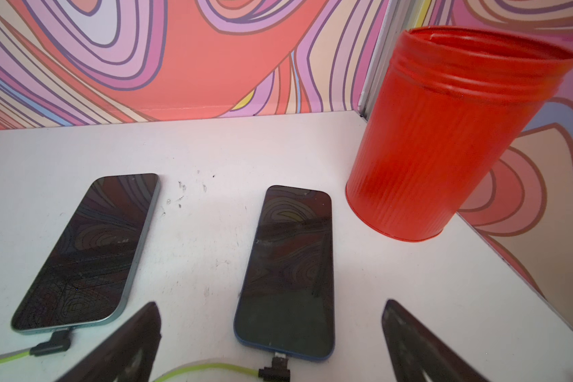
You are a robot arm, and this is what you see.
> From the wrist camera, does the phone at x=289, y=262 show up left or right of the gripper?
right
> How big is the gap between the gripper tips and the red cup at x=451, y=139, in cm? Digits only.
16.3
> Along the approach direction, how far is the phone at x=289, y=262 past the fingertips, in cm? Digits only.
8.3
> Figure out the distance from the fingertips to the plug at x=275, y=369. I need it in cm. Digits only.
7.8
